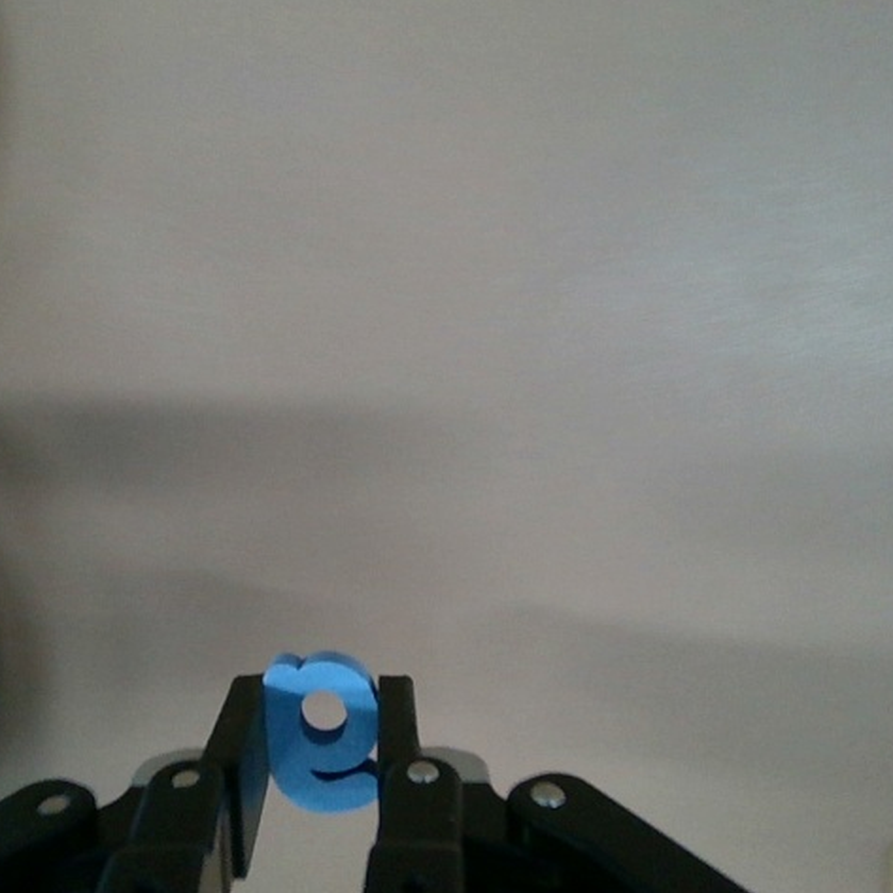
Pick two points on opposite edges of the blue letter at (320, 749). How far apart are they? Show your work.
Real span ≈ 3.2 cm
Endpoints: (320, 654), (320, 812)
Span in the image = 812 - 654 = 158 px
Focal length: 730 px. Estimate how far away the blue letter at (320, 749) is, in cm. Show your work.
Depth = focal length × real span / span in the image = 730 × 3.2 / 158 = 14.8 cm
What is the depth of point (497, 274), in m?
0.231
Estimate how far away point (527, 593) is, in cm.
24.0
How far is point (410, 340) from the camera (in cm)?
23.7
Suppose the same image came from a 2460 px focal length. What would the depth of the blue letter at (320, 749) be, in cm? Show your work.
Depth = focal length × real span / span in the image = 2460 × 3.2 / 158 = 49.8 cm
